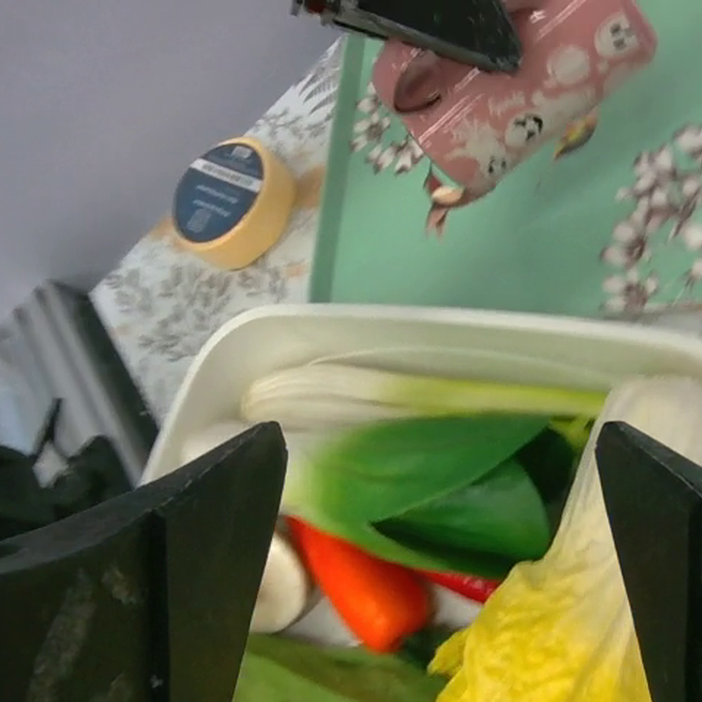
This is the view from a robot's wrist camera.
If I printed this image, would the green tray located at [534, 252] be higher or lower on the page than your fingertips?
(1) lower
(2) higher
(2)
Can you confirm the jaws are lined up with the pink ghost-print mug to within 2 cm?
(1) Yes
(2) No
(2)
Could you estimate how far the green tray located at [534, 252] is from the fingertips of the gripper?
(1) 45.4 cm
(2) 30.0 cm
(2)
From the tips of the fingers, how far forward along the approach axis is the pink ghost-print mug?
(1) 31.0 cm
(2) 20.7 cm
(2)
